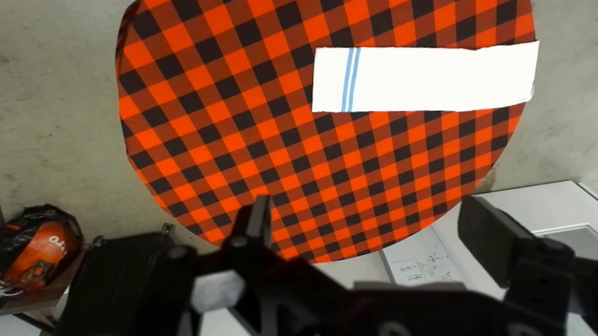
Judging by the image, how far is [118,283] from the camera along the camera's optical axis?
5.515 ft

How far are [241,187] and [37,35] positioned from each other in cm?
108.4

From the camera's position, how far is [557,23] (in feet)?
4.71

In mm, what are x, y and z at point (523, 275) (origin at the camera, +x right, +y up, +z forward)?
(62, -30, 94)

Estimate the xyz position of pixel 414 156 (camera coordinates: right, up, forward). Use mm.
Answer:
(283, 29, 844)

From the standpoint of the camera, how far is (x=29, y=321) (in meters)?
1.68

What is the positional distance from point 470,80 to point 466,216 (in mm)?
686

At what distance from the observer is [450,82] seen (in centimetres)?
73.8

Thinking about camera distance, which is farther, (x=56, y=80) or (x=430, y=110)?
(x=56, y=80)

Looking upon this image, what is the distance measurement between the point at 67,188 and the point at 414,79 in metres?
1.68

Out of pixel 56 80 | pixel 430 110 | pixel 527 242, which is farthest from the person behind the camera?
pixel 56 80

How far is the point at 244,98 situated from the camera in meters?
0.71

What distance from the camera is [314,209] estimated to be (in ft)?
2.97

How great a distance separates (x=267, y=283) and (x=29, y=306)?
1.95 m

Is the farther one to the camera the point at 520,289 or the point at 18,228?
the point at 18,228

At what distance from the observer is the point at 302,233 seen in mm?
951

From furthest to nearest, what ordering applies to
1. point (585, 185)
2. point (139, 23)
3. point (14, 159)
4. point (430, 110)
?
1. point (585, 185)
2. point (14, 159)
3. point (430, 110)
4. point (139, 23)

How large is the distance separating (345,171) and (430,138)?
0.710ft

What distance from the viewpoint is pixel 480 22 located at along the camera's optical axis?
676 mm

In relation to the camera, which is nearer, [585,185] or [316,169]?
[316,169]

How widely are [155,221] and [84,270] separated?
405 mm

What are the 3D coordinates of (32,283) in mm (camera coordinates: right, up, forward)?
(-1190, -519, 1534)

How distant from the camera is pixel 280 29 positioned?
0.64 m
